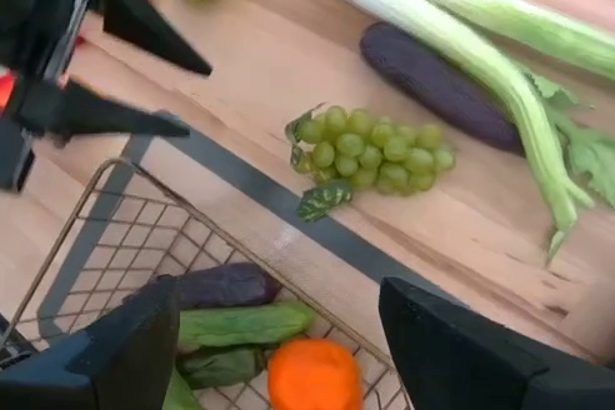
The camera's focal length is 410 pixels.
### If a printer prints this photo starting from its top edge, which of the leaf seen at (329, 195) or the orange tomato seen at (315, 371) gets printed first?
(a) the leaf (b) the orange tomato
a

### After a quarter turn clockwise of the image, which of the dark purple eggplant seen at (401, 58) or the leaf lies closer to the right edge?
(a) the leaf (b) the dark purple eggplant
b

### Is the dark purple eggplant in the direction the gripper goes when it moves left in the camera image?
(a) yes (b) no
b

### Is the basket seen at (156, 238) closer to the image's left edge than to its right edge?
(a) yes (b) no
a

